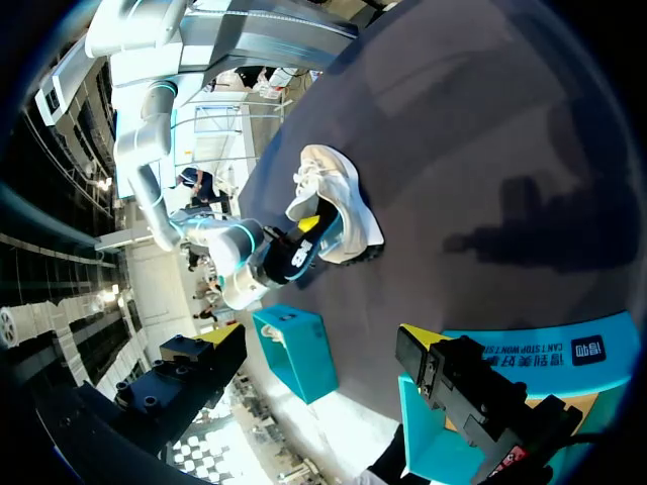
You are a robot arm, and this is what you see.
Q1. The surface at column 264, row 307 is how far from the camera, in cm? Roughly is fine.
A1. 116 cm

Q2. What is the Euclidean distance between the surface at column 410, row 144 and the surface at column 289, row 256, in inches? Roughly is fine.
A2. 12 in

